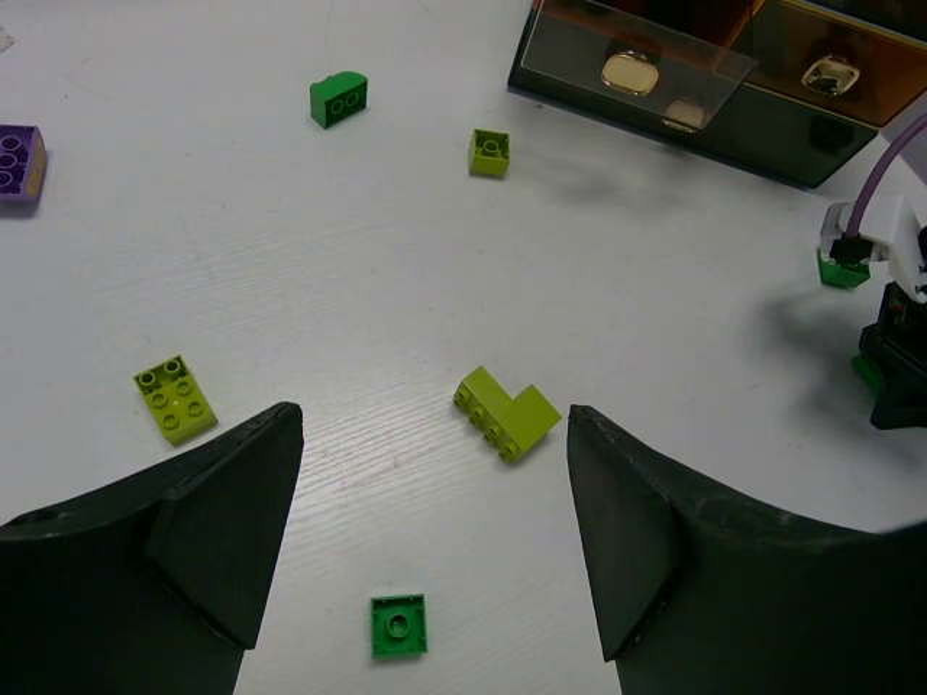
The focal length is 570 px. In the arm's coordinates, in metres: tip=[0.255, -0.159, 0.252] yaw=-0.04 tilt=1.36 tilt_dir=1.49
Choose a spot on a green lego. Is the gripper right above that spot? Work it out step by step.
Green lego: at (178, 406)
Where the gripper would land: (368, 548)
Gap right in the image ≈ -0.125 m
Gap up in the image ≈ 0.078 m
Image right, in the arm's axes = (cos(yaw), sin(yaw)) = (cos(-0.04), sin(-0.04)) = (0.999, -0.040)
Image up, in the arm's axes = (-sin(yaw), cos(yaw)) = (0.040, 0.999)
Move = gap right × image right + gap up × image up = -0.125 × (0.999, -0.040) + 0.078 × (0.040, 0.999) = (-0.122, 0.083) m
Target = tip + move = (0.255, -0.159) + (-0.122, 0.083) = (0.133, -0.076) m
Length of the move = √((-0.122)² + 0.083²) = 0.148 m
Lined up (within 0.02 m)? 0.148 ≥ 0.02, so no
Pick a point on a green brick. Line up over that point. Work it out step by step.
Green brick: at (487, 145)
Where the gripper would land: (368, 548)
Gap right in the image ≈ 0.077 m
Gap up in the image ≈ 0.331 m
Image right, in the arm's axes = (cos(yaw), sin(yaw)) = (cos(-0.04), sin(-0.04)) = (0.999, -0.040)
Image up, in the arm's axes = (-sin(yaw), cos(yaw)) = (0.040, 0.999)
Move = gap right × image right + gap up × image up = 0.077 × (0.999, -0.040) + 0.331 × (0.040, 0.999) = (0.090, 0.328) m
Target = tip + move = (0.255, -0.159) + (0.090, 0.328) = (0.345, 0.169) m
Length of the move = √(0.090² + 0.328²) = 0.340 m
Lined up already (within 0.02 m)? 0.340 ≥ 0.02, so no
